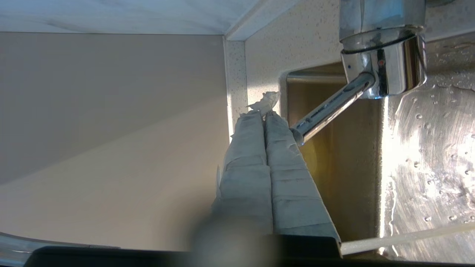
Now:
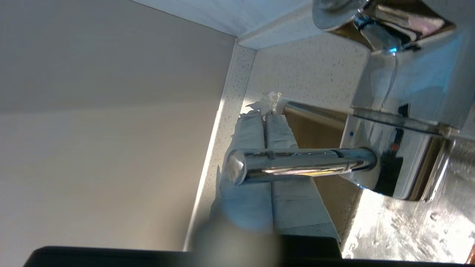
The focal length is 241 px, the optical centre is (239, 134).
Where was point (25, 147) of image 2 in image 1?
[75, 189]
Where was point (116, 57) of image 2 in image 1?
[126, 87]
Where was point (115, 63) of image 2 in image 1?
[126, 92]
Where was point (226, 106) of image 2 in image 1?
[234, 99]
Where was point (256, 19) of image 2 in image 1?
[237, 11]
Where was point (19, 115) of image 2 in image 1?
[62, 163]
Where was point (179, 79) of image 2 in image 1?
[185, 88]
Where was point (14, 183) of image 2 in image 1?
[75, 222]
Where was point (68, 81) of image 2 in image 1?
[92, 120]
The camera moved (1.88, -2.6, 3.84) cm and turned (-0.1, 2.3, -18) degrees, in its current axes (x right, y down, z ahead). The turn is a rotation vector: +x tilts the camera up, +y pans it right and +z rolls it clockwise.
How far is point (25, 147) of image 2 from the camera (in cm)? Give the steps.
Match in image 1: (75, 189)
Lens distortion: small
Without the rotation = (75, 189) rotated by (0.1, -2.3, 18) degrees = (51, 134)
Parallax in x = 51 - 25 = 26 px
Pixels from centre = 51 - 239 = -188 px
Depth = (focal length * move right - pixels from centre * move ahead) / parallax = (241 * 1.88 - (-188) * 3.84) / 26 = (453.08 - (-721.92)) / 26 = 1175 / 26 = 45.2 cm
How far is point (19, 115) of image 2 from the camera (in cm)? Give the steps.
Match in image 1: (62, 163)
Lens distortion: small
Without the rotation = (62, 163) rotated by (0.1, -2.3, 18) degrees = (47, 104)
Parallax in x = 47 - 19 = 28 px
Pixels from centre = 47 - 239 = -192 px
Depth = (focal length * move right - pixels from centre * move ahead) / parallax = (241 * 1.88 - (-192) * 3.84) / 28 = (453.08 - (-737.28)) / 28 = 1190.36 / 28 = 42.5 cm
